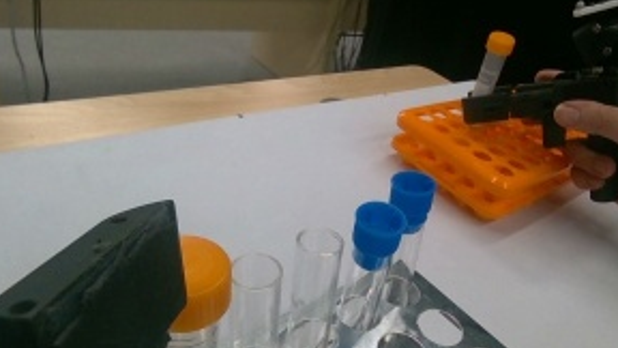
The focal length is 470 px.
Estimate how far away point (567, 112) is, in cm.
35.8
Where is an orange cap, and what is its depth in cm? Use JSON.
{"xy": [207, 258], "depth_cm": 10.7}
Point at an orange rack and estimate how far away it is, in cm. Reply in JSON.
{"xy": [490, 164], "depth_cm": 37.4}
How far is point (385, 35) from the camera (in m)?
1.52
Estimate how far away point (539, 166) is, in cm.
39.7
